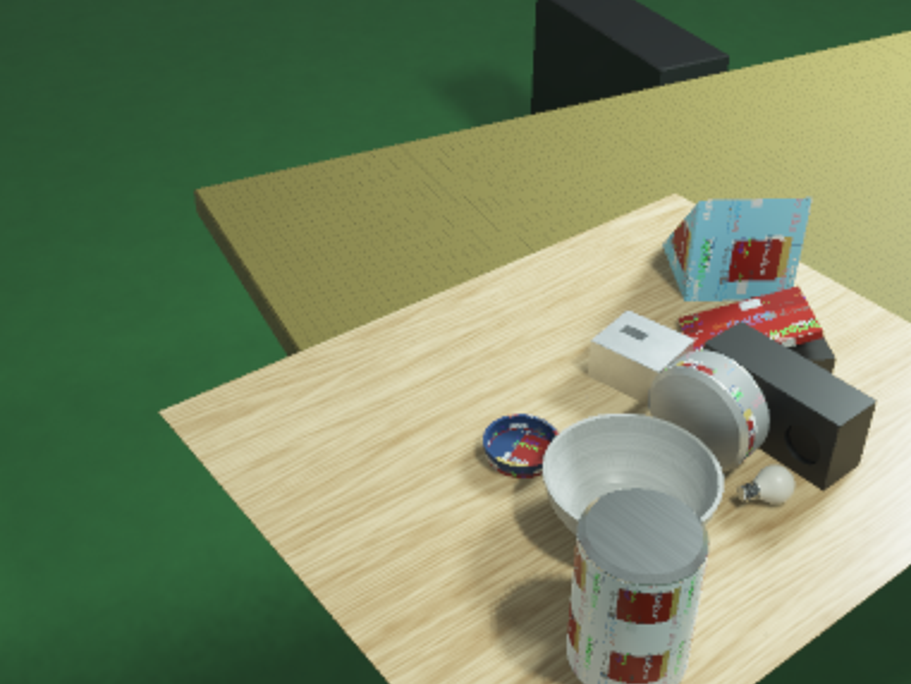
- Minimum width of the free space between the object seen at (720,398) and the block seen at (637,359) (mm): 16
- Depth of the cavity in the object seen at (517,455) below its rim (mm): 11
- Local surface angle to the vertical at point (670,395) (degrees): 0
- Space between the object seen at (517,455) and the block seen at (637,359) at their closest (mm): 80
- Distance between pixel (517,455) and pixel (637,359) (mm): 124
